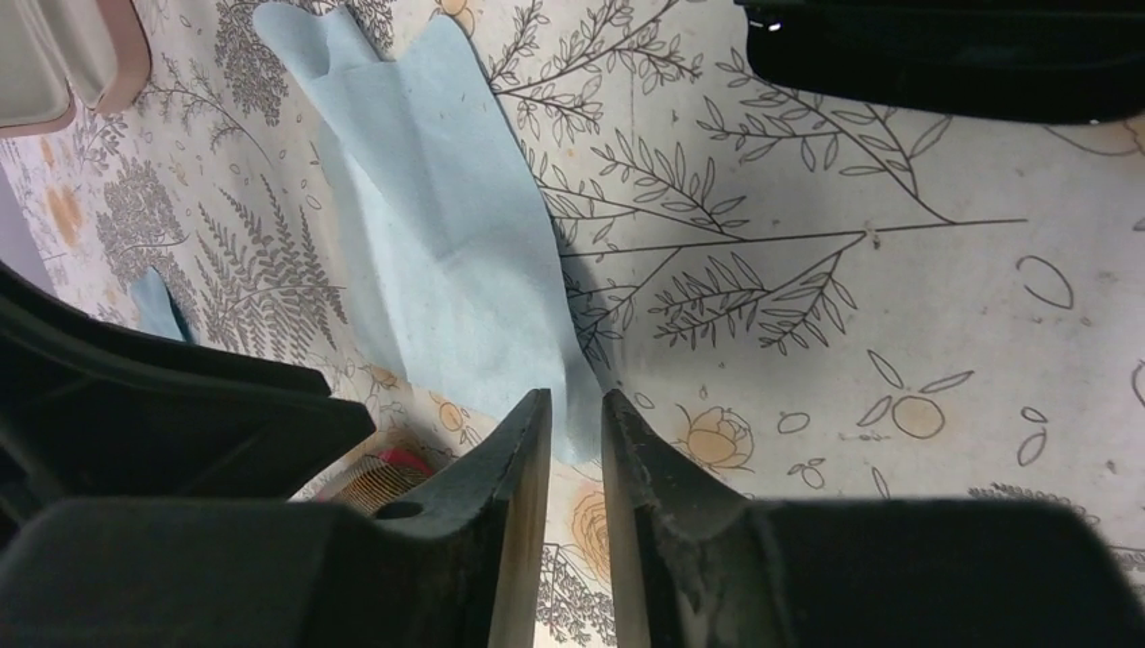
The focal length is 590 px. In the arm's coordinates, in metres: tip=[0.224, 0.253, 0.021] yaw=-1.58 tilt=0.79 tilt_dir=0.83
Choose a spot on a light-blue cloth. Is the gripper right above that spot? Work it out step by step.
Light-blue cloth: pixel (459, 309)
Where the gripper would land: (611, 378)
Offset right in the image ≈ -0.059 m
Offset up in the image ≈ 0.009 m
Image right, in the arm's axes = (cos(yaw), sin(yaw)) = (cos(-1.58), sin(-1.58)) = (-0.009, -1.000)
Image up, in the arm's axes = (-sin(yaw), cos(yaw)) = (1.000, -0.009)
Move = offset right × image right + offset up × image up = -0.059 × (-0.009, -1.000) + 0.009 × (1.000, -0.009) = (0.010, 0.059) m
Target = tip + move = (0.224, 0.253) + (0.010, 0.059) = (0.234, 0.312) m
Length of the move = √(0.010² + 0.059²) = 0.060 m
Lined up (within 0.02 m)? 0.060 ≥ 0.02, so no
